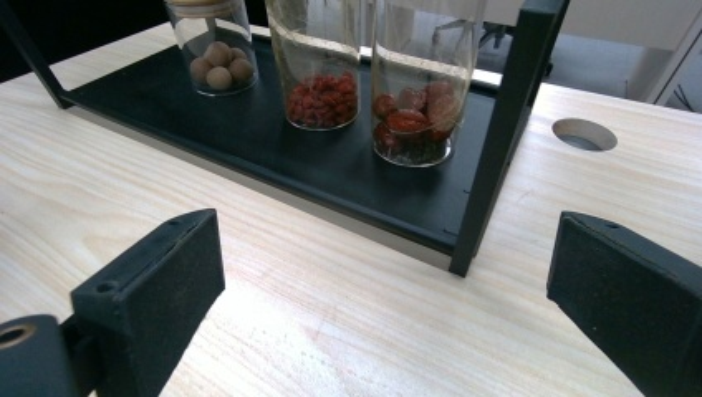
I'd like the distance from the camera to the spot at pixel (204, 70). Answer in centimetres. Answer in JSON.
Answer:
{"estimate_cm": 32.0}
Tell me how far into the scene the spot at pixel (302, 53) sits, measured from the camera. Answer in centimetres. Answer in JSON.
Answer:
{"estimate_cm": 25.4}
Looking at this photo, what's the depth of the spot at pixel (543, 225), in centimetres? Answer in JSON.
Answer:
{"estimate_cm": 22.8}
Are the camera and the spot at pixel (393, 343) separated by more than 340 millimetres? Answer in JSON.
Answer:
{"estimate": false}
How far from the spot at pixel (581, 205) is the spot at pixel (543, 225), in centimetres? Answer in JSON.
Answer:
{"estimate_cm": 3.7}
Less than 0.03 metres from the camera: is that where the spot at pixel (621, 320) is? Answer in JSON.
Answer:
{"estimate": false}
